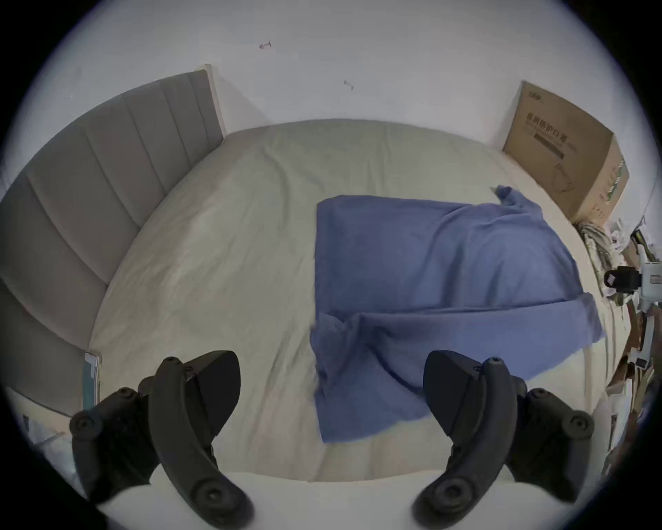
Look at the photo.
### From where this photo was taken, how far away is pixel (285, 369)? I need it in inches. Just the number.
7.1

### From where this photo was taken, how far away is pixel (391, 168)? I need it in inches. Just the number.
16.0

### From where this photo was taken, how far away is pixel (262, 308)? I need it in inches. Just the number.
8.6

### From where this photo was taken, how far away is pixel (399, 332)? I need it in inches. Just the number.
7.7

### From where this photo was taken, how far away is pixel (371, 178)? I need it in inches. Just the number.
14.8

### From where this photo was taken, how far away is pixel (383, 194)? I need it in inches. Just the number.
13.5

